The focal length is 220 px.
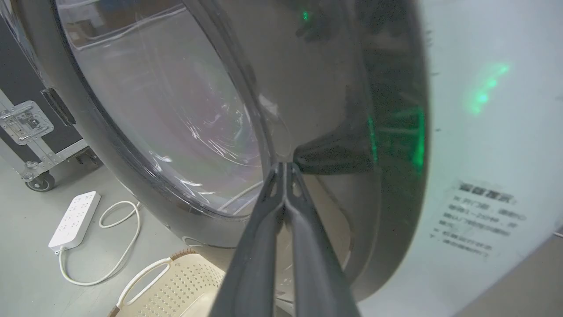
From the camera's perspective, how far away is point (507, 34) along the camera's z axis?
6.2 cm

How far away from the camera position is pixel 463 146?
0.284 feet

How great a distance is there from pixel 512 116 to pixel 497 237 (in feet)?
0.21

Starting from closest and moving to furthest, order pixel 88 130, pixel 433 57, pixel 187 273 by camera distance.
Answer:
pixel 433 57 < pixel 88 130 < pixel 187 273

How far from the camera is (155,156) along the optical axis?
0.34 metres

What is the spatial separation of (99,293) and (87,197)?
1.416ft

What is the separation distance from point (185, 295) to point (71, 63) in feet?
1.66

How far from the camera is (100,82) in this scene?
0.28 m

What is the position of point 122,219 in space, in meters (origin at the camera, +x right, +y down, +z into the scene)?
(-0.562, 0.223, 0.752)

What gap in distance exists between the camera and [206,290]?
1.711 feet

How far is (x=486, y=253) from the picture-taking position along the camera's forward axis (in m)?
0.11

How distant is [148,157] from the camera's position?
0.34 meters

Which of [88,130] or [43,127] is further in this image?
[43,127]

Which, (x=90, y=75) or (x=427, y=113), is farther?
(x=90, y=75)

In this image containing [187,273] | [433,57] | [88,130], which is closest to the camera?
[433,57]

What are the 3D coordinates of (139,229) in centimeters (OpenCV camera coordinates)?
(-46.9, 24.2, 70.8)

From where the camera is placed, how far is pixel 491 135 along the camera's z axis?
0.08m

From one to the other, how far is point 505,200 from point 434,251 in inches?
2.12

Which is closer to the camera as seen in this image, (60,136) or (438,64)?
(438,64)

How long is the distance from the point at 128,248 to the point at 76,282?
6.07 inches

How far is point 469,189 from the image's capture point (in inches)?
3.74

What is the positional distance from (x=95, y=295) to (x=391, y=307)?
74.0cm

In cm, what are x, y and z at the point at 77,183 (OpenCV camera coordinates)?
(-92.9, 12.2, 95.0)
